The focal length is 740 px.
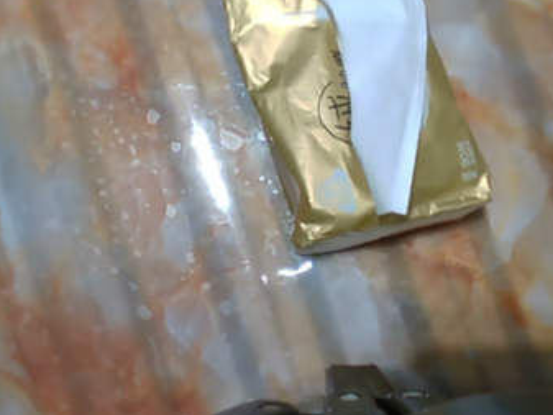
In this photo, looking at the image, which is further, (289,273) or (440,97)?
(289,273)

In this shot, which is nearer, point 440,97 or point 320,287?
point 440,97

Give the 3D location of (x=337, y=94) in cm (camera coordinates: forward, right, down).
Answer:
(33.5, 2.7, -5.1)

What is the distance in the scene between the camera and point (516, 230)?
38.6cm

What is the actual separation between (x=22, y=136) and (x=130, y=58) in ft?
0.24

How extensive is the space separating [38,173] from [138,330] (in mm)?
101

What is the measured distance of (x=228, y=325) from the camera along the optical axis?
38.8 cm

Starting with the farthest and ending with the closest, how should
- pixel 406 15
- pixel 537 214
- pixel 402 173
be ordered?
pixel 537 214 → pixel 406 15 → pixel 402 173

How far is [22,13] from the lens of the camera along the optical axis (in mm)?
400

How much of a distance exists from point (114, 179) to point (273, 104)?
107 millimetres

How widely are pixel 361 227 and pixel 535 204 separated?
4.32 inches

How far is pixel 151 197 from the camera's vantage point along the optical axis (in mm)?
393

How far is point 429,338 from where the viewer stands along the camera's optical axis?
384 millimetres

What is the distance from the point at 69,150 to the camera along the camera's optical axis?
0.40m

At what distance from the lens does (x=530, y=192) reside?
1.268 ft

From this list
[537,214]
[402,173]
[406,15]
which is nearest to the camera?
[402,173]

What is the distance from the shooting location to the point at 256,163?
15.43 inches

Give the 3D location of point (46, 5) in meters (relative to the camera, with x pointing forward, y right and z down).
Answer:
(0.400, -0.125, -0.110)

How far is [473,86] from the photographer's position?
39.0 cm

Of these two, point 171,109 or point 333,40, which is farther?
point 171,109

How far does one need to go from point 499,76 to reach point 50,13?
9.48 inches

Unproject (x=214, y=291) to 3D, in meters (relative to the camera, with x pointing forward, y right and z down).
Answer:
(0.389, -0.033, 0.044)

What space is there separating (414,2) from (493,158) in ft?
0.35
